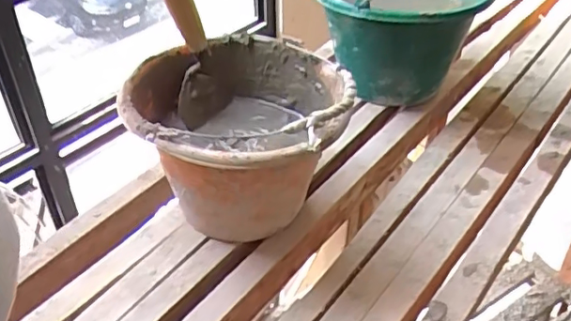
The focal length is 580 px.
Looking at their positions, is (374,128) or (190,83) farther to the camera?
(374,128)

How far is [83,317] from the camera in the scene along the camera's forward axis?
0.615 m

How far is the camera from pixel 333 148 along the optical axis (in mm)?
832

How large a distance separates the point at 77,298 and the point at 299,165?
283 millimetres

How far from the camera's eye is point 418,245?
0.734m

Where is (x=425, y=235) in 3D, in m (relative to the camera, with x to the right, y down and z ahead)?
(0.182, 0.097, 0.748)

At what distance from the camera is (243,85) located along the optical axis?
0.788 meters

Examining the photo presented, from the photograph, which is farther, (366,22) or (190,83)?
(366,22)

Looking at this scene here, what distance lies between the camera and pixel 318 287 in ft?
2.253

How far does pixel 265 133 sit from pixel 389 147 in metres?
0.259

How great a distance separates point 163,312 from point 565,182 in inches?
76.25

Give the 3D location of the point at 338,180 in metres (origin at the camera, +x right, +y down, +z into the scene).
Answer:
(0.074, 0.028, 0.809)

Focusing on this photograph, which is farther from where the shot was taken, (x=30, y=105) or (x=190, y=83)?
(x=30, y=105)

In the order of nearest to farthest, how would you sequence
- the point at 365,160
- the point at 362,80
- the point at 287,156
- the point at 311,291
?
the point at 287,156 < the point at 311,291 < the point at 365,160 < the point at 362,80

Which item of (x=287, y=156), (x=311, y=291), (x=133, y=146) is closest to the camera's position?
(x=287, y=156)

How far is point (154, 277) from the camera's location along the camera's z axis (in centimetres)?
66.9

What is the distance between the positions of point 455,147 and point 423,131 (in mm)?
57

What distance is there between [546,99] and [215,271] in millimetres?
665

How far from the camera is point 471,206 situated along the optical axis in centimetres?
79.6

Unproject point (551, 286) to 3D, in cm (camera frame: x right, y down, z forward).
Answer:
(81.7, 38.8, 177.7)

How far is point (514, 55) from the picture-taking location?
117.0 centimetres

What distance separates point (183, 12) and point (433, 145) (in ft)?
1.491

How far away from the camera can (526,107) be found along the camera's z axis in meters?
0.993
